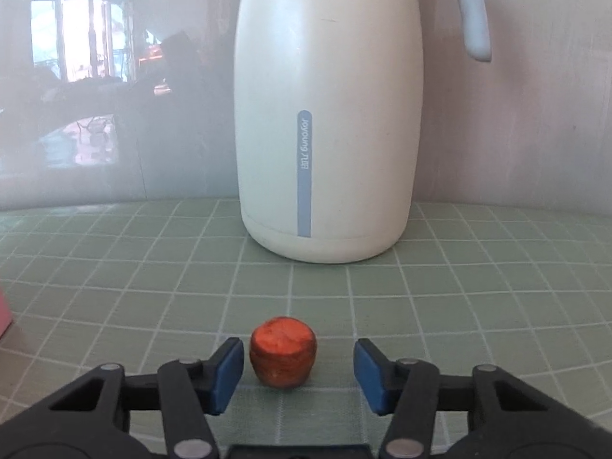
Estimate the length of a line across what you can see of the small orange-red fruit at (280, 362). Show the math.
Actual size ≈ 3.1 cm
Edges: (278, 388), (286, 317)
Size in pixels = √((286 - 278)² + (388 - 317)²) = 71 px
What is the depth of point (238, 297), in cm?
20.8
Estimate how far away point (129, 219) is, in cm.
29.0
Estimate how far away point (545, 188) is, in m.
0.321
